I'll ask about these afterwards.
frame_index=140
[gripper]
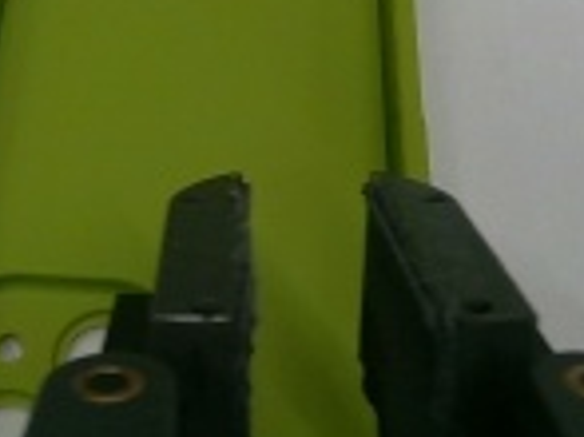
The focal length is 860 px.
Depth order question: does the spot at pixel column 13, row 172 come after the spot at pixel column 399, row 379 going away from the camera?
yes
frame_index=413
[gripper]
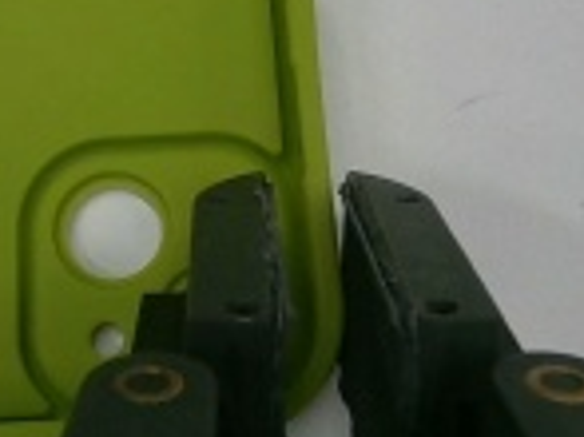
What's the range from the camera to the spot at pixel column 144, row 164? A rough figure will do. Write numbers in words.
ten centimetres
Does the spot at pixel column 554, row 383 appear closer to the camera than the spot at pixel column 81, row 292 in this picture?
yes
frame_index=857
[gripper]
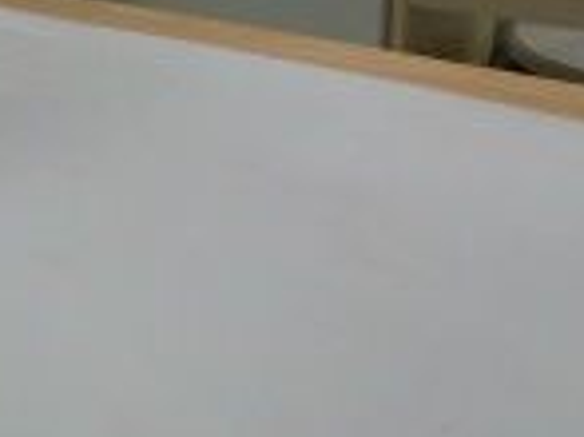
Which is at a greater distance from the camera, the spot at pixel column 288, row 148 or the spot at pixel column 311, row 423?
the spot at pixel column 288, row 148
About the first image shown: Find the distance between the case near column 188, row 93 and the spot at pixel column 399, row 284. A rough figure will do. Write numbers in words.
eight centimetres
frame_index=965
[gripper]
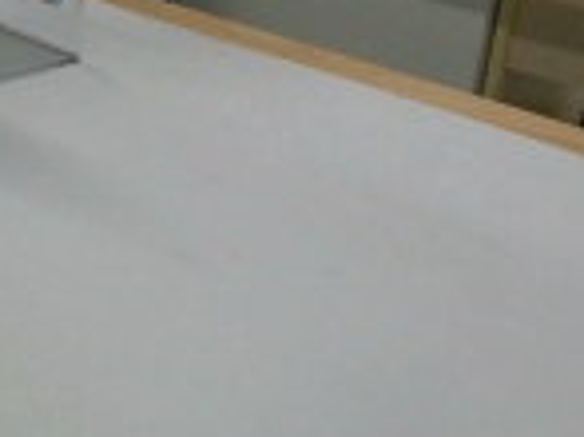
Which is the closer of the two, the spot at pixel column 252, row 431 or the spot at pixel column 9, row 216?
the spot at pixel column 252, row 431
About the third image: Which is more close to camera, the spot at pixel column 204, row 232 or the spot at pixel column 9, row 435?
the spot at pixel column 9, row 435
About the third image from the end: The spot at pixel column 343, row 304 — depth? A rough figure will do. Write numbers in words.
nine centimetres
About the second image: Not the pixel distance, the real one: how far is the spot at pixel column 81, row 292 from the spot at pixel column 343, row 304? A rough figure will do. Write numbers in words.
three centimetres
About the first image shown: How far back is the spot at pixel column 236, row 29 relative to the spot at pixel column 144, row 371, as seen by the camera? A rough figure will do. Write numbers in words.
eight centimetres
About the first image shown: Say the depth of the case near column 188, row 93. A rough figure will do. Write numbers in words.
fifteen centimetres
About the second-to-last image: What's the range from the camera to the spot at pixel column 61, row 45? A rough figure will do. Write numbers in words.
fifty-one centimetres
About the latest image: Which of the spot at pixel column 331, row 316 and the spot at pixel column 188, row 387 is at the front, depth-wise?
the spot at pixel column 188, row 387
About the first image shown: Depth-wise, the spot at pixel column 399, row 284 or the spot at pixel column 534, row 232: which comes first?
the spot at pixel column 399, row 284
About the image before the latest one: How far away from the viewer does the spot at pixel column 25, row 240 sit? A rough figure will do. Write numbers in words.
thirty-two centimetres
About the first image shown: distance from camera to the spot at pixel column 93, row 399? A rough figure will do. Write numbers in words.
seven centimetres
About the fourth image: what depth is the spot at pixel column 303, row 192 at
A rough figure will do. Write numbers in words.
thirty-eight centimetres
